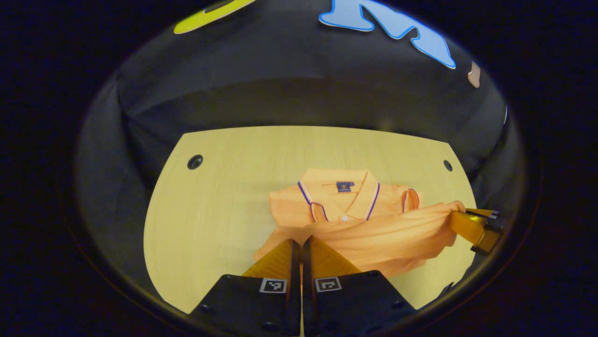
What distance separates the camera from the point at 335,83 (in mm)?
303

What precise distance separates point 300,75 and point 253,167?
275 millimetres

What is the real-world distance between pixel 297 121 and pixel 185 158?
35.6cm

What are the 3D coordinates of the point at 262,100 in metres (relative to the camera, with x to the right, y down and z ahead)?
(-0.100, -0.216, 0.351)

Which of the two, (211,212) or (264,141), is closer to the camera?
(211,212)

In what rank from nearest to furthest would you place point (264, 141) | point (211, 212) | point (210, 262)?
1. point (210, 262)
2. point (211, 212)
3. point (264, 141)

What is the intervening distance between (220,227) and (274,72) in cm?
40.4

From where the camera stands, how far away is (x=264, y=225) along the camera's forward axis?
9.79 inches

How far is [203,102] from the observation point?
331 millimetres

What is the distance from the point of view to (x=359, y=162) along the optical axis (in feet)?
1.100

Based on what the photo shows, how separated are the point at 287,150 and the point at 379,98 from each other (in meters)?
0.305

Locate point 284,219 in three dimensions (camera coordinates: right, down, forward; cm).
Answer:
(-2.6, 9.1, 23.9)

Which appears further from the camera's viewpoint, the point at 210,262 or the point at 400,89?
the point at 400,89

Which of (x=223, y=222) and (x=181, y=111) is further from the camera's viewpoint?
(x=181, y=111)

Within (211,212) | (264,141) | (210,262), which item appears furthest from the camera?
(264,141)

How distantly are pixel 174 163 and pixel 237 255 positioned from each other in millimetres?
353

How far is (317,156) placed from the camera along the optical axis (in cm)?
34.6

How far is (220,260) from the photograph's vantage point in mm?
202

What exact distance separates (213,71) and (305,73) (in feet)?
0.793

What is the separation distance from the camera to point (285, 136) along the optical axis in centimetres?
38.9

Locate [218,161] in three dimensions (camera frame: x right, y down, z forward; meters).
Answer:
(-0.206, -0.030, 0.337)

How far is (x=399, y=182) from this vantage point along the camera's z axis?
0.982ft

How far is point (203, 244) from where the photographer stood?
217 mm
